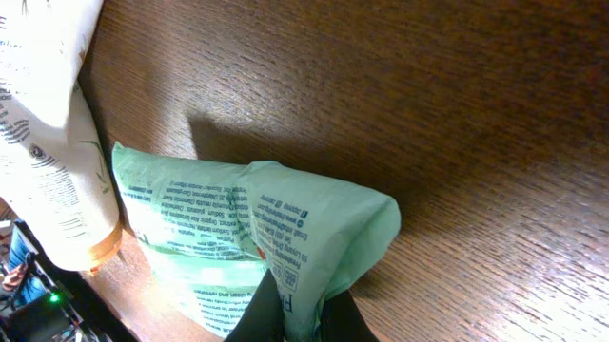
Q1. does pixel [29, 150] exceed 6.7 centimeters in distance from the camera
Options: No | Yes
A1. Yes

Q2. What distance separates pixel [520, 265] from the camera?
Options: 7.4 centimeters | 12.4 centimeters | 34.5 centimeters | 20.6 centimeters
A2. 7.4 centimeters

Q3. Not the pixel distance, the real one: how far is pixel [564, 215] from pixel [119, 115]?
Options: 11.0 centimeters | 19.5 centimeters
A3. 19.5 centimeters

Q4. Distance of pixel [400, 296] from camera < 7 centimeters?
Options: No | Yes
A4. No

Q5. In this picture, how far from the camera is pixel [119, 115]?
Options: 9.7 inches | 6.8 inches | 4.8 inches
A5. 6.8 inches

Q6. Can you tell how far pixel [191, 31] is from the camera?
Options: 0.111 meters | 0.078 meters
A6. 0.111 meters

